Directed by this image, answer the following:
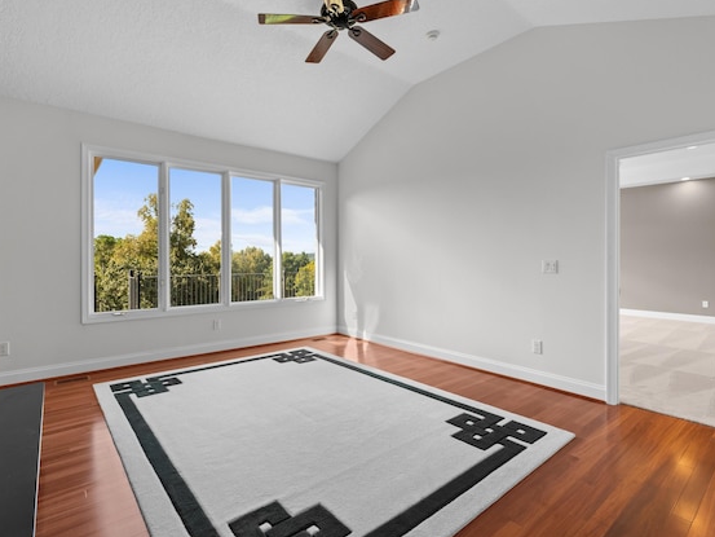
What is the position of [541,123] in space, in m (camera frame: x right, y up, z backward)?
(1.72, 1.36, -3.70)

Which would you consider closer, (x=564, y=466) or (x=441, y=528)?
(x=441, y=528)

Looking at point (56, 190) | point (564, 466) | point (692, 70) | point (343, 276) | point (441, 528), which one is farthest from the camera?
point (343, 276)

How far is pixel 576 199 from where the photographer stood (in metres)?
3.47

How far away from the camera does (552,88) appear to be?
11.8 ft

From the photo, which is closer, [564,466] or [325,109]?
[564,466]

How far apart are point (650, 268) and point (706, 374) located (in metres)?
4.54

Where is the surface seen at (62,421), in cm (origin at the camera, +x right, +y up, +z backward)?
(-215, -111, -278)

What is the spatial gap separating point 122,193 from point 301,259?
8.11 feet

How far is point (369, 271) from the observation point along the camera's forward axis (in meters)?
5.54

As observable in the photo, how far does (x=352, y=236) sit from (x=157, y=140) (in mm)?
2811

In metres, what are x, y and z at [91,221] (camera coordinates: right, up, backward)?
(-2.80, 0.49, -4.01)

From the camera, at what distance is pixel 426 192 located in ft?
15.6

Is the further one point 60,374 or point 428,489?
point 60,374

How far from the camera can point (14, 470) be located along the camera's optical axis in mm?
1918

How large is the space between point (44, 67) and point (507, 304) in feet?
15.7

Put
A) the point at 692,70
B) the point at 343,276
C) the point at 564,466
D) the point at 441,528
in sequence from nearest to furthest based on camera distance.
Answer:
the point at 441,528
the point at 564,466
the point at 692,70
the point at 343,276

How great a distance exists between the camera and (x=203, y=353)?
4710mm

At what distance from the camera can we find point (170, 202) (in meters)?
4.54

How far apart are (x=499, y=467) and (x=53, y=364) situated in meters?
4.12

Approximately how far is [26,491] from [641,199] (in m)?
9.72

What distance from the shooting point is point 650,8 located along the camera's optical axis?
2.89m

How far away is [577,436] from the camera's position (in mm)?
2645
